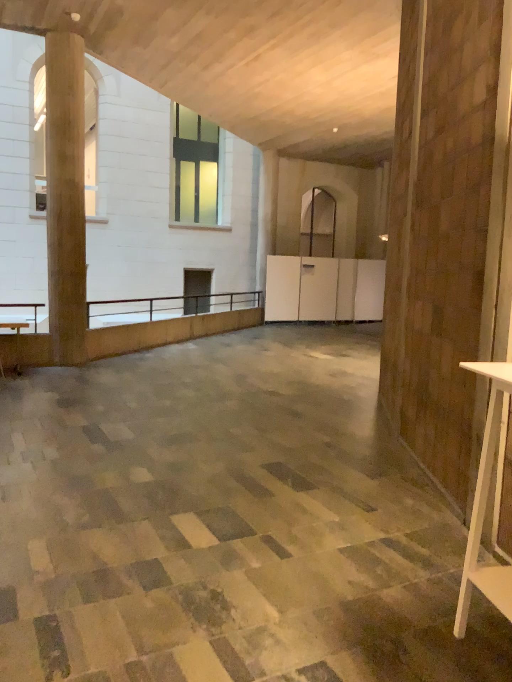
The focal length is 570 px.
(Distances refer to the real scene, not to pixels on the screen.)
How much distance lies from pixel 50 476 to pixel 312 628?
2381 millimetres

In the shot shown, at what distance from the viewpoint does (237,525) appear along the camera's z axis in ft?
11.3

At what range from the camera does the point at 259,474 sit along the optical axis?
4270 millimetres

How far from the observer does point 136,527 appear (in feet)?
11.0

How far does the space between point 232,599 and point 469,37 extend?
3.65 metres

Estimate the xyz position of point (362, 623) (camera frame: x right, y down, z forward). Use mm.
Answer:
(464, 1252, 2510)

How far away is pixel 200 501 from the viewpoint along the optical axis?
12.4 feet

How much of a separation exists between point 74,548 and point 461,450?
7.66ft

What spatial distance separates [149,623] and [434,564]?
153cm

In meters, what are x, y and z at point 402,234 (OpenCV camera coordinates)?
(1.27, -0.91, 4.98)

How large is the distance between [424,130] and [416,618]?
3.61 metres

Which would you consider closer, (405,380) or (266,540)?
(266,540)

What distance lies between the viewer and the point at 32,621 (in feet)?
8.03

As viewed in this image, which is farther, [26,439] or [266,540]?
[26,439]

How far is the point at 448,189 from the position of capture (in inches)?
158

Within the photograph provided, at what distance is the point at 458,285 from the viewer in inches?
147

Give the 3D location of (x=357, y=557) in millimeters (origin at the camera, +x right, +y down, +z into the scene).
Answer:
(545, 1186, 3105)

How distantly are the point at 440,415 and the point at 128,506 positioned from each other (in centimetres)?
220

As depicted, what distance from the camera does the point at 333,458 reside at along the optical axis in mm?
4664

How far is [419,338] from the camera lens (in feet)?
15.3
